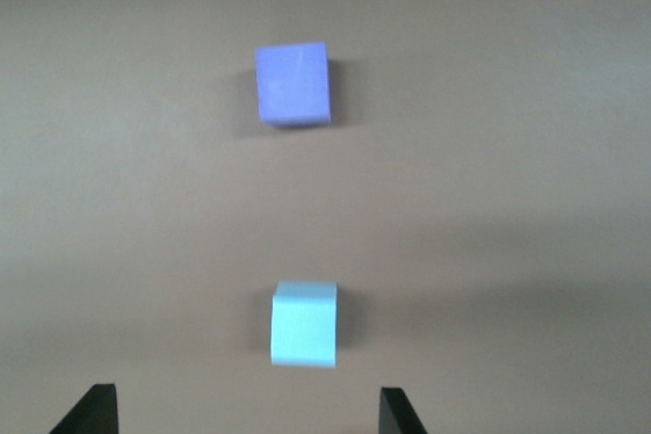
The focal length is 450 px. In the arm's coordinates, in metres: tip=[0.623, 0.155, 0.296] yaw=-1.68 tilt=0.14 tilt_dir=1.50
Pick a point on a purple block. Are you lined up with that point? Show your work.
Purple block: pixel (293, 85)
Going straight down, the gripper lands at: (309, 256)
Gap right in the picture ≈ -0.008 m
Gap up in the picture ≈ 0.158 m
Picture right, in the arm's axes = (cos(yaw), sin(yaw)) = (cos(-1.68), sin(-1.68)) = (-0.109, -0.994)
Picture up, in the arm's axes = (-sin(yaw), cos(yaw)) = (0.994, -0.109)
Move = gap right * picture right + gap up * picture up = -0.008 * (-0.109, -0.994) + 0.158 * (0.994, -0.109) = (0.158, -0.009) m
New position = tip + move = (0.623, 0.155) + (0.158, -0.009) = (0.781, 0.146) m
Distance to move = sqrt(0.158^2 + (-0.009)^2) = 0.158 m
Lined up (within 0.02 m)? 0.158 >= 0.02, so no
